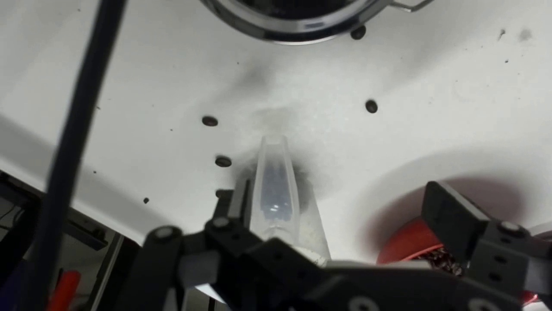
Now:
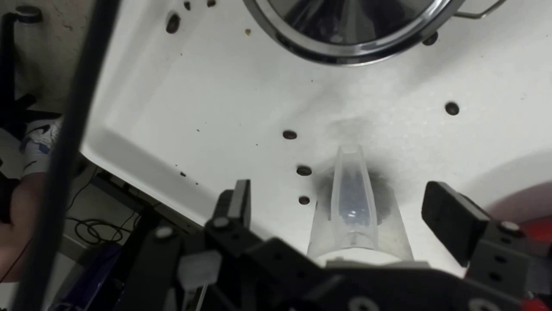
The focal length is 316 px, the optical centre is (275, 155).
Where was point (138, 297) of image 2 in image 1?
on the gripper
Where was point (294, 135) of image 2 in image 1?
[214, 122]
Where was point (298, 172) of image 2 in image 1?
[217, 162]
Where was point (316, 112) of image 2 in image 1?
[240, 99]
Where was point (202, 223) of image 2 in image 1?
[100, 220]
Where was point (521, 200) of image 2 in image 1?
[420, 196]
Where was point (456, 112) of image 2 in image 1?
[374, 110]
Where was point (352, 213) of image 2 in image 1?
[275, 207]
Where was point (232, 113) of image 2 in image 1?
[143, 91]
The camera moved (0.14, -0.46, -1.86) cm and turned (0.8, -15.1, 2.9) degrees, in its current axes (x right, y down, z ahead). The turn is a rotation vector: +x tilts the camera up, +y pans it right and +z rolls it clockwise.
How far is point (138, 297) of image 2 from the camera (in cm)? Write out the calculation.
In image 1: it moves with the camera, so can't triangulate
Depth by eye ≈ 8.0 cm
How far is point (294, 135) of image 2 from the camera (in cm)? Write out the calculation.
In image 1: (214, 122)
Lens distortion: small
Without the rotation = (214, 122) rotated by (-0.8, 15.1, -2.9) degrees = (297, 128)
Parallax in y = 128 - 135 = -7 px, too small to triangulate
Depth by eye ≈ 26.2 cm
